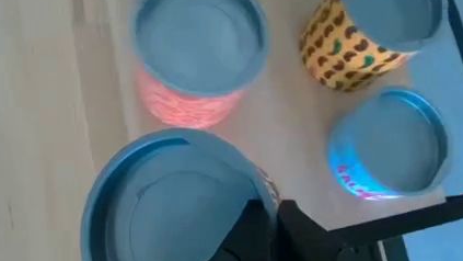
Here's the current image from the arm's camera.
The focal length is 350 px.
Check whether the width of the blue can at pixel [389, 148] is under 100 mm. Reply YES or NO.
Answer: YES
camera to the blue can at pixel [389, 148] distance pls
Report lengths in millimeters. Just the number.
Answer: 202
